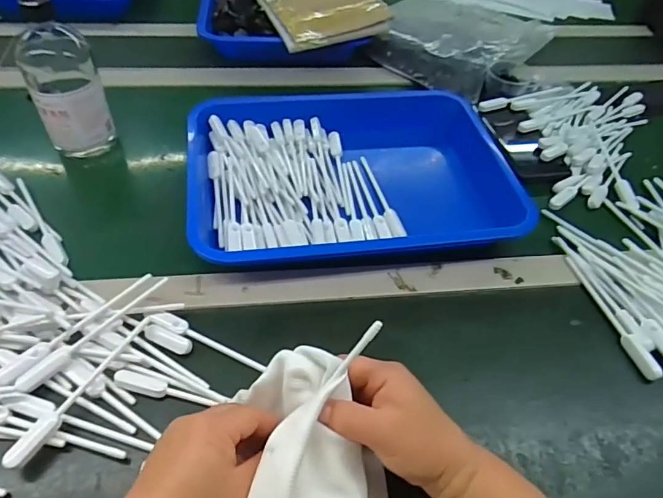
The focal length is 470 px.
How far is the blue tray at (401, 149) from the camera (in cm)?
55.4
